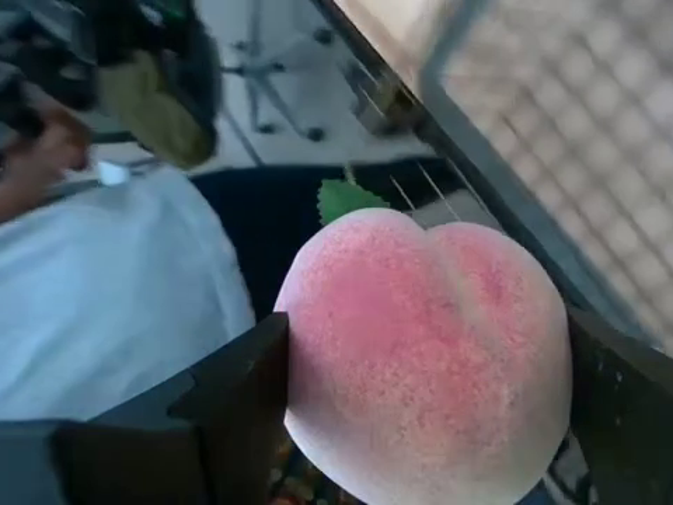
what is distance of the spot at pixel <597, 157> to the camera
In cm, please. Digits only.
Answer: 29.9
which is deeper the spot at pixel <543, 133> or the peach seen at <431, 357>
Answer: spot at pixel <543, 133>
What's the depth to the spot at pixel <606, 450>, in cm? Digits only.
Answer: 7.5
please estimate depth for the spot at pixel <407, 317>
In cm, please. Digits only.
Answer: 9.1
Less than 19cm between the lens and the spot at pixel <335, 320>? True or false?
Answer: true
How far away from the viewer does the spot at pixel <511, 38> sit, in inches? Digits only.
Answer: 12.9
